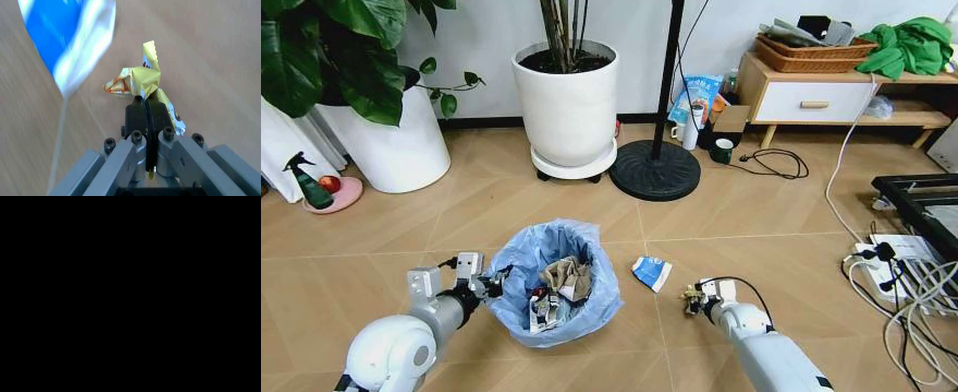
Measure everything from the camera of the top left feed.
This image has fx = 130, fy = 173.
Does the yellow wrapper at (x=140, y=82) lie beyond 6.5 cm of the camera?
Yes.
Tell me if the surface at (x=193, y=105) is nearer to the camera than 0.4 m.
Yes.
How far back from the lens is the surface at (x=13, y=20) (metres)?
I'd estimate 0.273 m.
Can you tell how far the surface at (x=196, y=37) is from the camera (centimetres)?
Maybe 21.2 cm.
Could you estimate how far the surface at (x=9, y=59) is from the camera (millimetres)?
It's about 247 mm away.
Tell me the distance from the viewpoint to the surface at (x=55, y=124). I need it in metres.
The surface at (x=55, y=124) sits about 0.203 m away.
